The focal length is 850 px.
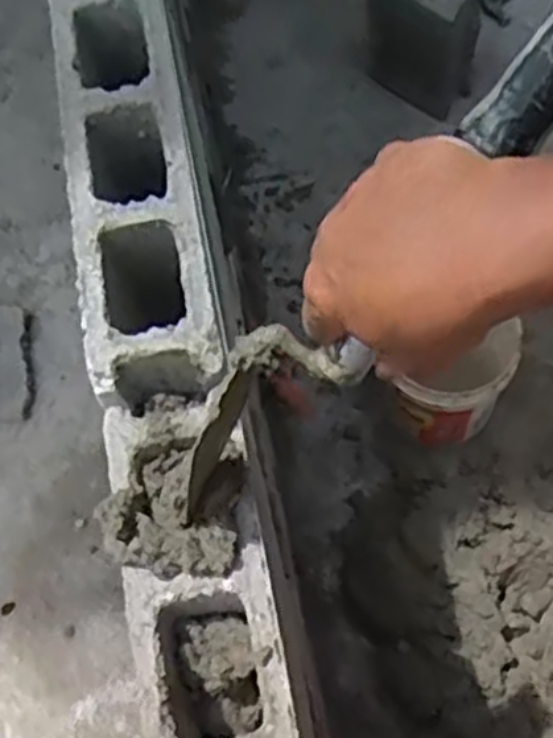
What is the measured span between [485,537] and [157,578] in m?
0.713

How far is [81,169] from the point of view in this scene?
28.70 inches

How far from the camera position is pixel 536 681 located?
1.073m

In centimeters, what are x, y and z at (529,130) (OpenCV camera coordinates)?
(10.7, -9.6, 37.6)

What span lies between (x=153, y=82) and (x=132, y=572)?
41.2 centimetres

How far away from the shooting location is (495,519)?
117.8cm

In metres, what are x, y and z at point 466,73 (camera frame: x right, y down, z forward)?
(0.355, -0.518, 1.681)

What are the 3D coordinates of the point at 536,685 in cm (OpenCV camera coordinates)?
(35.4, 42.8, 107.0)

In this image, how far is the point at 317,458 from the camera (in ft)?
4.544

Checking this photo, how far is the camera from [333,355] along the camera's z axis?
460mm

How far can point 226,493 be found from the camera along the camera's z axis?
1.875 feet

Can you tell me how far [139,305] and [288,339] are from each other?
28.4 centimetres

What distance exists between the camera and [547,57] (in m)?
0.363

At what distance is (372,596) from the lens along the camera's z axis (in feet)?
3.875

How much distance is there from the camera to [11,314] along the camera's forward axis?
60.71 inches

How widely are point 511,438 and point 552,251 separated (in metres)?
1.074
